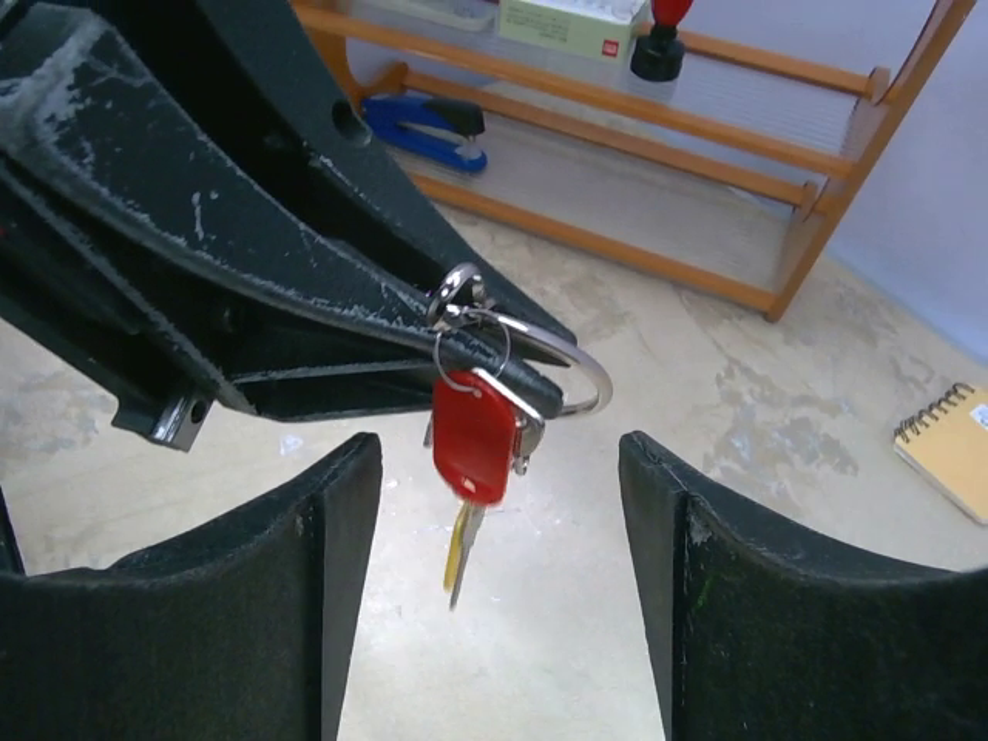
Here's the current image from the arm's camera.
**Question:** Suppose we store range-from-camera for the red key @ [474, 425] and the blue stapler. Which gets the maximum of the two ranges, the blue stapler or the red key @ [474, 425]?
**Answer:** the blue stapler

**Question:** If you slide a card upward over the picture from the bottom, which of the red key @ [474, 425] or the blue stapler disappears later?
**Answer:** the blue stapler

**Question:** On a crowded shelf, which would be easier to squeeze into a gap, the blue stapler or the red key @ [474, 425]?
**Answer:** the red key

**Question:** When carrying the blue stapler past obstacles, does the arm need more clearance than with the red key @ [474, 425]?
**Answer:** yes

